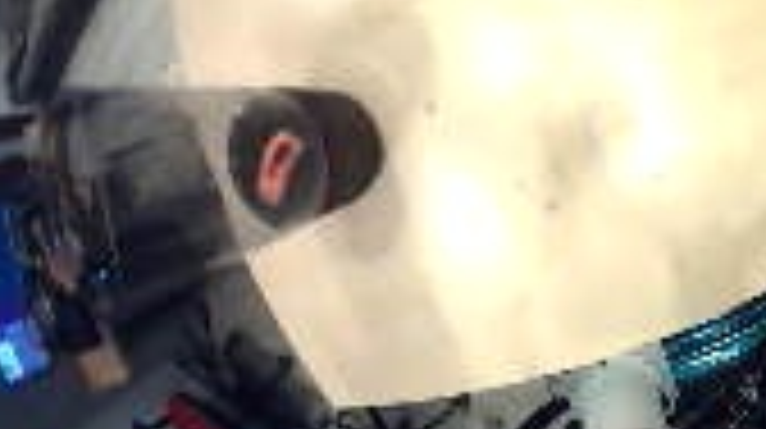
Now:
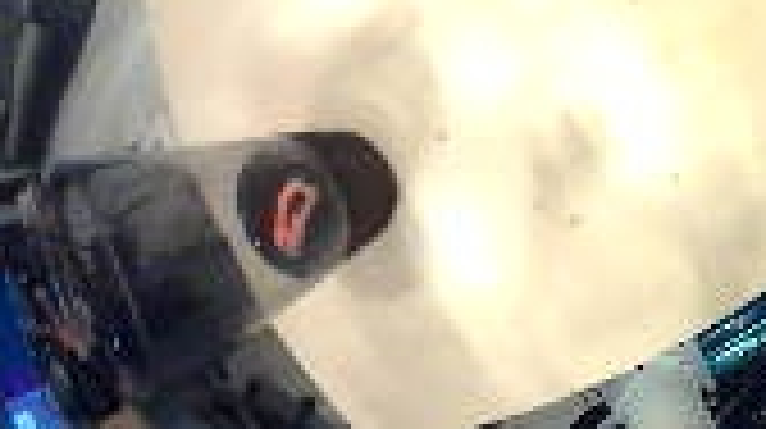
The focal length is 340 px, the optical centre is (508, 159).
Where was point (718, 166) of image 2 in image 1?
[704, 171]
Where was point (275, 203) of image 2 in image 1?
[262, 152]
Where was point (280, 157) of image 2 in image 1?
[274, 110]
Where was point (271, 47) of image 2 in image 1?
[282, 5]
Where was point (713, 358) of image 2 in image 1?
[678, 366]
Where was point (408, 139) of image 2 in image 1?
[399, 107]
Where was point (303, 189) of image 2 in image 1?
[289, 141]
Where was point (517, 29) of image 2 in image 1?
[519, 11]
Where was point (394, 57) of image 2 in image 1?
[396, 25]
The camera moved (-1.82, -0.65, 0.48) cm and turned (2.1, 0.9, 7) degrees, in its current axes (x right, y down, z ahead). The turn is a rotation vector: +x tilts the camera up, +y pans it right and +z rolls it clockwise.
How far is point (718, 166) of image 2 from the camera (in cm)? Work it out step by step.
Same point in image 1: (704, 171)
Lens distortion: too large to triangulate
Estimated depth ≈ 29.6 cm
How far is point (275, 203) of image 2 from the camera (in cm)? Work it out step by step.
Same point in image 1: (262, 152)
Lens distortion: too large to triangulate
Estimated depth ≈ 16.2 cm
